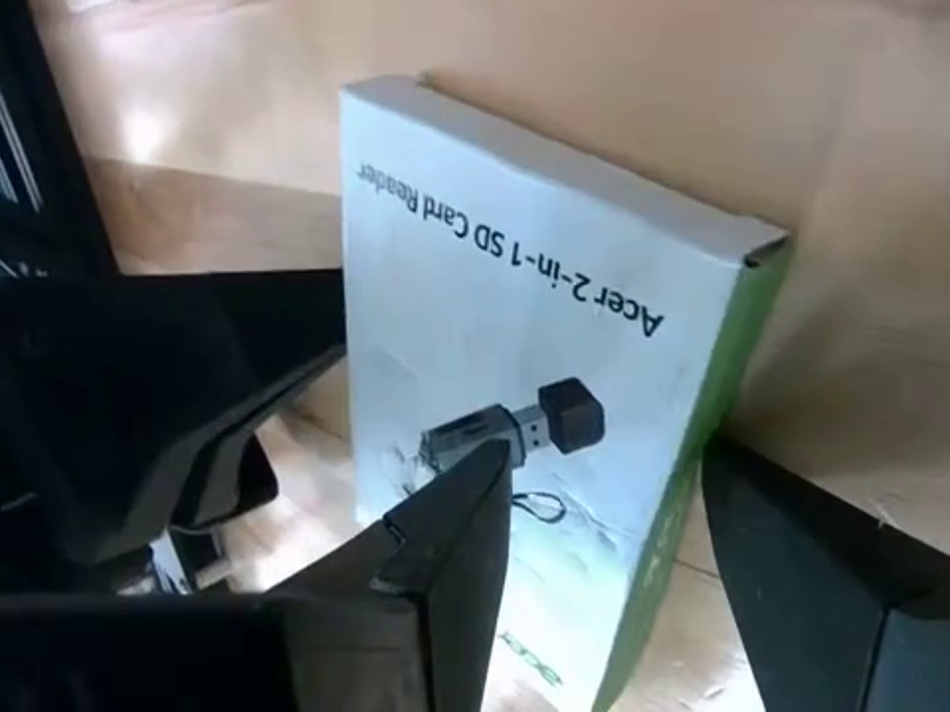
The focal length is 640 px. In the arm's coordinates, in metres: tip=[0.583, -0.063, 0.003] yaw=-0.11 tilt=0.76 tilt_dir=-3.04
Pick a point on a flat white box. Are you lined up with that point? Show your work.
Flat white box: at (519, 339)
Going straight down, the gripper lands at: (623, 472)
Gap right in the image ≈ -0.012 m
Gap up in the image ≈ 0.026 m
Image right, in the arm's axes = (cos(yaw), sin(yaw)) = (cos(-0.11), sin(-0.11)) = (0.994, -0.110)
Image up, in the arm's axes = (-sin(yaw), cos(yaw)) = (0.110, 0.994)
Move = gap right · image right + gap up · image up = -0.012 · (0.994, -0.110) + 0.026 · (0.110, 0.994) = (-0.009, 0.027) m
Goal = tip + move = (0.583, -0.063) + (-0.009, 0.027) = (0.574, -0.036) m
Length of the move = √((-0.009)² + 0.027²) = 0.028 m
Lined up (within 0.02 m)? 0.028 ≥ 0.02, so no
